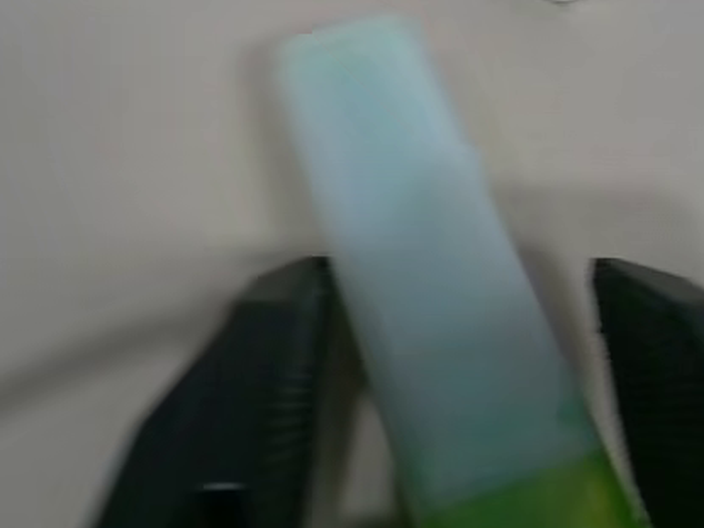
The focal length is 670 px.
How far does the highlighter at (x=421, y=326) lie from the point of view of this shot? Tell me briefly.

The distance from the camera to the highlighter at (x=421, y=326) is 9.5 centimetres.

I'd like the distance from the camera to point (x=575, y=313). Tell me briefly.

The camera is separated from point (x=575, y=313) by 10.4 centimetres.

So how far away from us is point (x=458, y=221) in this picture? Tell me briefly.

Point (x=458, y=221) has a depth from the camera of 10.1 centimetres.

How far away from the viewer does point (x=475, y=410) sit? Tell me briefly.

Along the camera's viewing axis, point (x=475, y=410) is 8.8 centimetres out.

Along the viewing direction, how far away is point (x=299, y=238)? Tell me briefly.

The range from the camera to point (x=299, y=238) is 11.1 centimetres.

Can you tell how far point (x=377, y=382) is from the camera? Tell me briefly.

Point (x=377, y=382) lies at roughly 9.4 centimetres from the camera.

From this vantage point, how far off is point (x=387, y=525)? Tell me briefly.

In this image, the depth of point (x=387, y=525) is roughly 9.3 centimetres.

Could you estimate how far point (x=387, y=303) is from the camera? Tell me briefly.

Point (x=387, y=303) is at a depth of 9.7 centimetres.

